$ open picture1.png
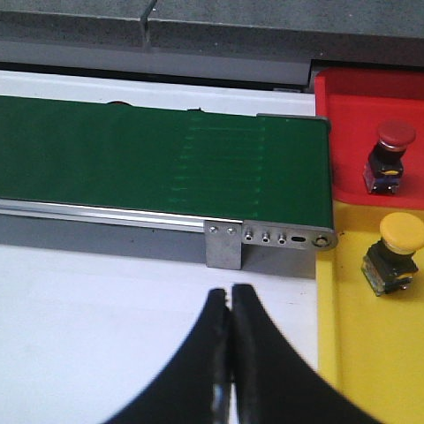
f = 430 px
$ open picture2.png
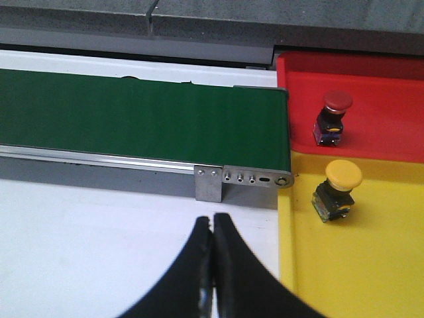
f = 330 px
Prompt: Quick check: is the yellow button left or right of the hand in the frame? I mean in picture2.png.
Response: Right

